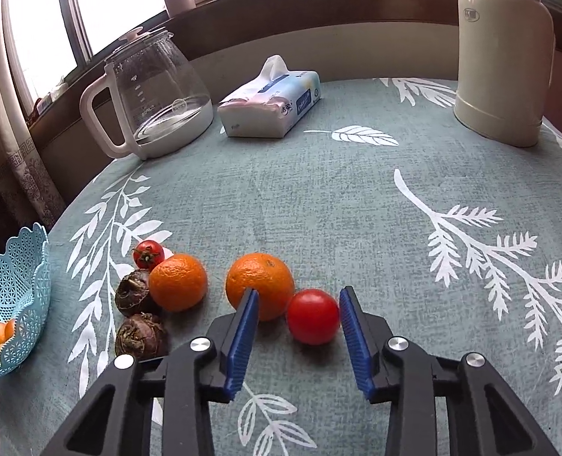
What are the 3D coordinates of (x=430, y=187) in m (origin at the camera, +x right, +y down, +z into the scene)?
(0.117, -0.032, 0.181)

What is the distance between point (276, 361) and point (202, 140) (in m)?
0.319

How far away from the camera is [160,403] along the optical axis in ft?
0.397

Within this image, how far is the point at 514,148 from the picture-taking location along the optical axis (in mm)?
191

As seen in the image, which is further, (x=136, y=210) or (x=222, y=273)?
(x=136, y=210)

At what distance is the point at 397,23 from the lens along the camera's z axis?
0.347 meters

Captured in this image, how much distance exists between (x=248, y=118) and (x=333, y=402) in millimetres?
296

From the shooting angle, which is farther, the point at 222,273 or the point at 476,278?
the point at 222,273

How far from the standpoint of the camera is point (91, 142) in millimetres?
630

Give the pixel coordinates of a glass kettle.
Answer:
(154, 101)

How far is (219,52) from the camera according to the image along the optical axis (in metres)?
0.452

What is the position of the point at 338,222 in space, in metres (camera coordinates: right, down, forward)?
(0.041, -0.004, 0.184)

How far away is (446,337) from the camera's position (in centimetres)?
11.0

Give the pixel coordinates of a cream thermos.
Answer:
(503, 50)

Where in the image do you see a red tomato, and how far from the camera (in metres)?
(313, 316), 0.119 metres

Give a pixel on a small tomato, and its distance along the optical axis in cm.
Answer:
(147, 254), 18.6 cm

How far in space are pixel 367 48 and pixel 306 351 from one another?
51.0 cm

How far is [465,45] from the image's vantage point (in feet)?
0.615

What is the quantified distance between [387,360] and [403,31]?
540 mm

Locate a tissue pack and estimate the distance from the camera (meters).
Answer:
[270, 105], 0.272 meters

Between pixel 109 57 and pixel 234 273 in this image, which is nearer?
pixel 234 273

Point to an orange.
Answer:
[260, 283]

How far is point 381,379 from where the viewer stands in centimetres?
6.3
